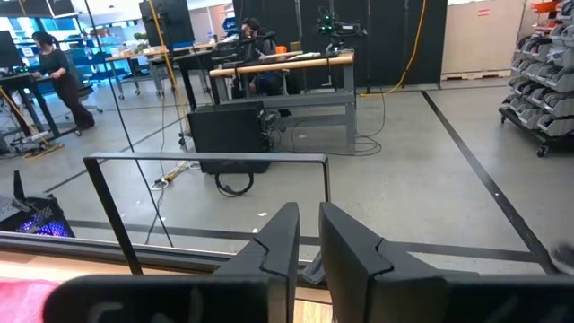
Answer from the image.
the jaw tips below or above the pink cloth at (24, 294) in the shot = Above.
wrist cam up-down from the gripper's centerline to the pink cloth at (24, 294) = Down: 0.20 m.
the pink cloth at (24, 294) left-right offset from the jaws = Left: 0.31 m.
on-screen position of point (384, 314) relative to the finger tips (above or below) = Below.
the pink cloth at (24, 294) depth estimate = 0.33 m.
